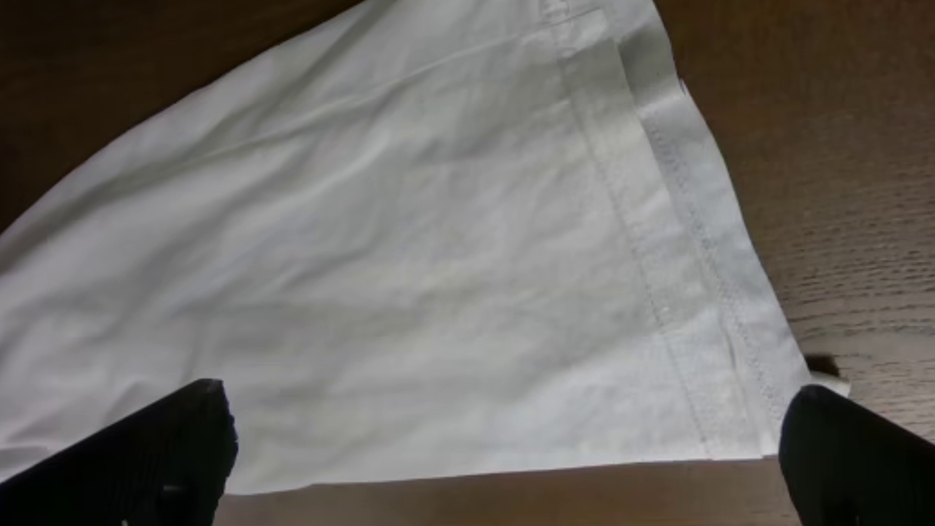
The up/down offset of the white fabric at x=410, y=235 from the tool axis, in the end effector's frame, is 4.6 cm down.
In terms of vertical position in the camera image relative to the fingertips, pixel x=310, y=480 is further down.
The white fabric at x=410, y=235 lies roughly 15.8 cm from the fingertips.
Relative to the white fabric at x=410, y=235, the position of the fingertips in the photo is lower.
